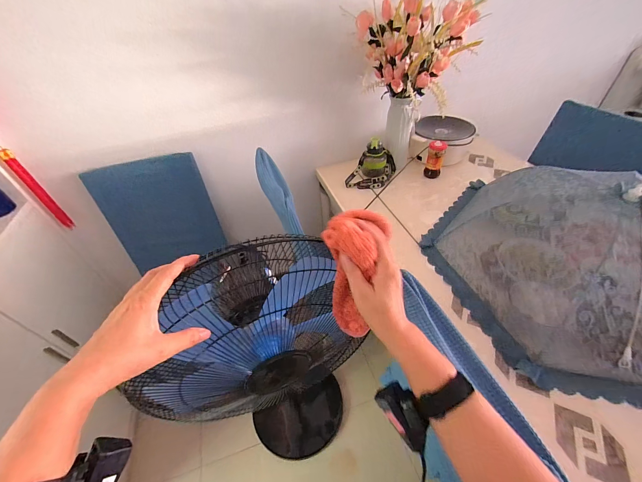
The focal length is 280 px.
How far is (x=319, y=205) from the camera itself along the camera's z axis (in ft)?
4.523

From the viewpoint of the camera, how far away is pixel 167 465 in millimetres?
1113

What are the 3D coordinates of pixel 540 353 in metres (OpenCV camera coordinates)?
(0.476, 0.245, 0.598)

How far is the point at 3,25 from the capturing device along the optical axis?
2.369 feet

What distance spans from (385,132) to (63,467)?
1.253 meters

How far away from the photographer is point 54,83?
0.825 meters

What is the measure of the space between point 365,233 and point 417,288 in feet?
0.798

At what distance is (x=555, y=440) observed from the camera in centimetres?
50.6

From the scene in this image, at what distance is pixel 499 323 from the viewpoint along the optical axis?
0.663m

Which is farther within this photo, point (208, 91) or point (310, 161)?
point (310, 161)

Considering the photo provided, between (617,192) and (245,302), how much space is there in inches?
35.91

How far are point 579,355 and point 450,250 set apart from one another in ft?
1.177

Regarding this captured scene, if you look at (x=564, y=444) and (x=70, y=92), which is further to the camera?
(x=70, y=92)

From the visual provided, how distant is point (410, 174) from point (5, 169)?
144.7cm

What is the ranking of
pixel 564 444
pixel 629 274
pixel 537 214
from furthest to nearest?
pixel 537 214, pixel 629 274, pixel 564 444

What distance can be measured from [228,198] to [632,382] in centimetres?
137.4

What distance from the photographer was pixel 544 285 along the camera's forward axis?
0.631m

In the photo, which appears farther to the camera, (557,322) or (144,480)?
(144,480)

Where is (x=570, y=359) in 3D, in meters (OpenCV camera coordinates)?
(0.524, 0.249, 0.579)

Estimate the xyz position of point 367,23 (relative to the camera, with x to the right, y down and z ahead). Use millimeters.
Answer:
(146, -686, 871)

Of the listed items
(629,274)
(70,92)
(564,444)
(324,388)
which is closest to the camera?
(564,444)

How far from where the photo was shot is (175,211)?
3.598ft

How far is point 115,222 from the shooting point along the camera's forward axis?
3.498 feet
